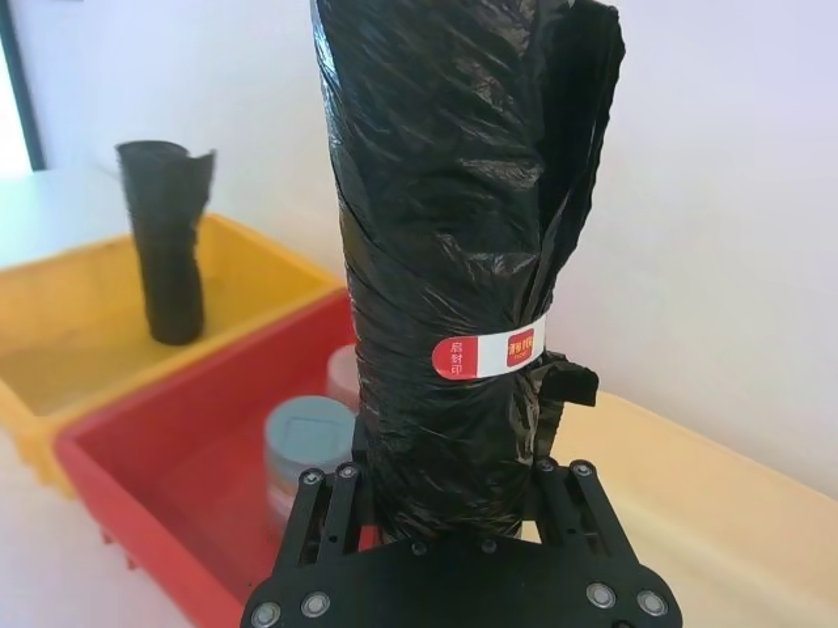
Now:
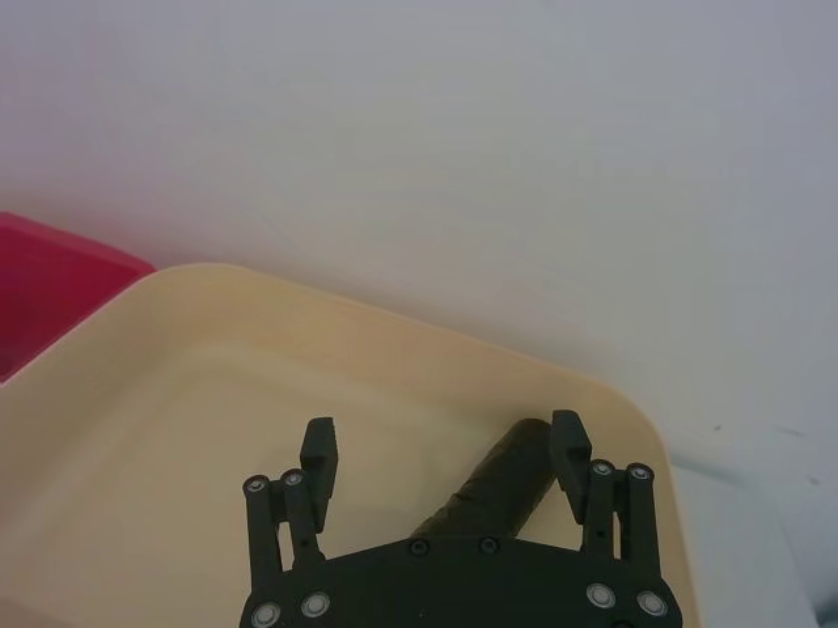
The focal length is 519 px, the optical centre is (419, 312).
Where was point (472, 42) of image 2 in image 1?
out of view
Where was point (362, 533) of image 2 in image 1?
out of view
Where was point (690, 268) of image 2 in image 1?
out of view
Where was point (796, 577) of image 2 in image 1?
out of view
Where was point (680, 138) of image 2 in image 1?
out of view
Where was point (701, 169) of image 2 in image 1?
out of view
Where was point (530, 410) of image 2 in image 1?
out of view
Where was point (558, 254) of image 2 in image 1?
out of view
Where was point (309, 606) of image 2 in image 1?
on the gripper
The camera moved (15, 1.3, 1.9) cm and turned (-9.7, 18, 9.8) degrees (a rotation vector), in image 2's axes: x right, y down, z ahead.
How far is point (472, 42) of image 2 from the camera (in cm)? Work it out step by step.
Match in image 1: out of view, so can't triangulate
Depth by eye: about 28.2 cm
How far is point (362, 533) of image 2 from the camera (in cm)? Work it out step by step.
Match in image 1: out of view, so can't triangulate
Depth by eye: about 31.5 cm
